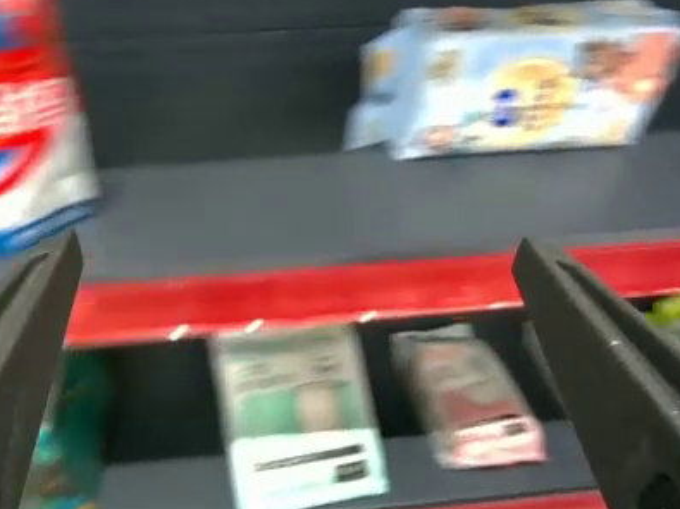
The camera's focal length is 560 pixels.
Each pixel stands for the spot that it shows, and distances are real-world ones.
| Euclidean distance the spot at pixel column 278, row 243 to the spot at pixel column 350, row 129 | 184 millimetres |
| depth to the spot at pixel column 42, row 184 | 353 millimetres |
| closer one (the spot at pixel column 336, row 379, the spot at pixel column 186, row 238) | the spot at pixel column 186, row 238 |
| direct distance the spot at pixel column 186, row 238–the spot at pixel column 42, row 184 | 100 millimetres |
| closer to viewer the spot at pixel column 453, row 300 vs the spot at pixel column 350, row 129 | the spot at pixel column 453, row 300 |
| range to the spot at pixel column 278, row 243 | 382 millimetres |
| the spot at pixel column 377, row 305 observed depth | 384 millimetres |
